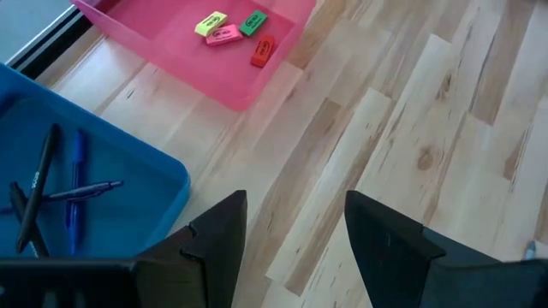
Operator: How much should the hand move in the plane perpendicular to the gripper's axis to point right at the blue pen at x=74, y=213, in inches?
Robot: Left: 8.9 inches / down: 4.0 inches.
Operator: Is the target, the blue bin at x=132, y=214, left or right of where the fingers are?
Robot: Left.
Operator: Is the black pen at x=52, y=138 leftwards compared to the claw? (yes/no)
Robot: Yes.
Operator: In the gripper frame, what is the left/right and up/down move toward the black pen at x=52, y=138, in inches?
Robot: Left: 10.4 inches / down: 1.2 inches.
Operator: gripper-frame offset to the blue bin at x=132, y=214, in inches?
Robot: Left: 6.6 inches / down: 4.2 inches / forward: 6.5 inches.
